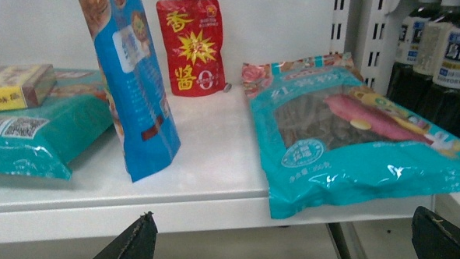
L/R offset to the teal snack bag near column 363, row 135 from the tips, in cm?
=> right: 9.7
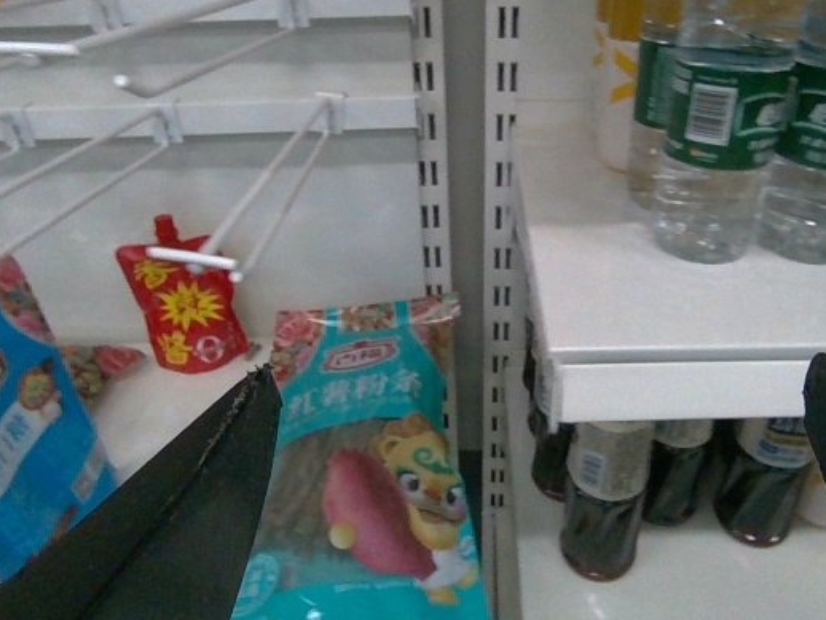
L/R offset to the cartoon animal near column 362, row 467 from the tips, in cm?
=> left: 9.7
